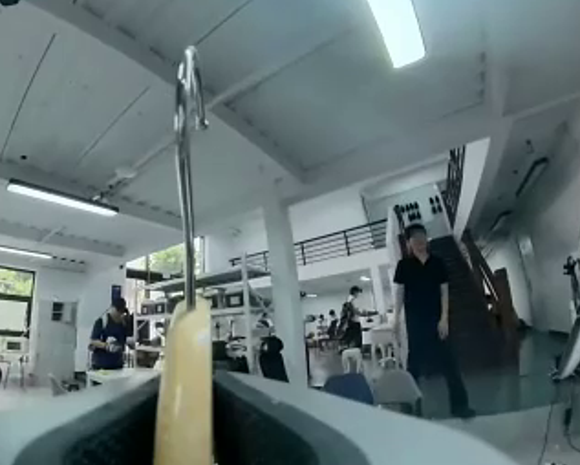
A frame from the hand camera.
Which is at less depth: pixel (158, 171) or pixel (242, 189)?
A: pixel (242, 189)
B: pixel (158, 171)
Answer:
B
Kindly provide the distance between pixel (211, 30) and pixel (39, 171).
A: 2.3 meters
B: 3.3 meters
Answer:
A
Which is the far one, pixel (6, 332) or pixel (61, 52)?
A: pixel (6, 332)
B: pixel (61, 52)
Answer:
A
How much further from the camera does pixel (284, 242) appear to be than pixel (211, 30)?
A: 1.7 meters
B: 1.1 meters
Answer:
A
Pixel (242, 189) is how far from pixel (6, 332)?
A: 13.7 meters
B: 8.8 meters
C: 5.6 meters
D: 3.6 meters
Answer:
C
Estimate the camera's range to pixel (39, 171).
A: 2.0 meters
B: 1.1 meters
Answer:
A
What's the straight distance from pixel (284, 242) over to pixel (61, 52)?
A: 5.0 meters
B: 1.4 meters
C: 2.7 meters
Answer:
C
